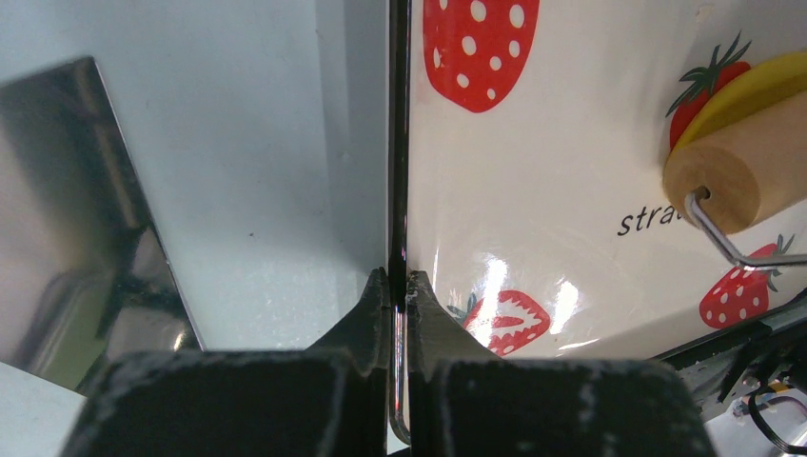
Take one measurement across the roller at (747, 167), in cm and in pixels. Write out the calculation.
Physical span ≈ 3.9 cm
Edges: (728, 125), (770, 216)
Span in the image = √((770 - 728)² + (216 - 125)²) = 100 px
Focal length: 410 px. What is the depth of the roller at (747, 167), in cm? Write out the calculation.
Distance = focal length × physical span / span in the image = 410 × 3.9 / 100 = 16.0 cm
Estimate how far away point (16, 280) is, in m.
0.108
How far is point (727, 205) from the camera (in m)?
0.161
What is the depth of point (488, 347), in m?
0.204
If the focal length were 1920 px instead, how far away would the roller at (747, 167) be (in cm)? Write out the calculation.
Distance = focal length × physical span / span in the image = 1920 × 3.9 / 100 = 74.9 cm
